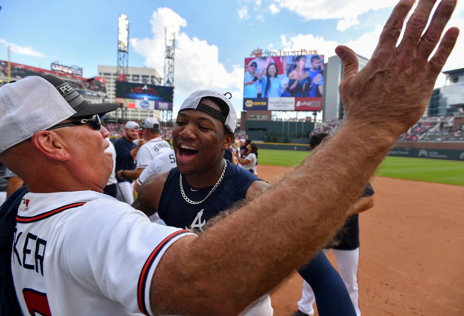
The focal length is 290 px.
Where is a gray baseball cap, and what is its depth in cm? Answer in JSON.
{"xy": [210, 110], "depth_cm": 109.2}
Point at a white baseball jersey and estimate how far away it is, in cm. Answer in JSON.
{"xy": [85, 254], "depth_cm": 54.2}
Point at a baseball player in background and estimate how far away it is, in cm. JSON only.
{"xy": [201, 172], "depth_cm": 111.6}
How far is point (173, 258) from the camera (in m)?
0.51
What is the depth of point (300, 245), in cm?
49.0
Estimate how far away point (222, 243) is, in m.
0.49
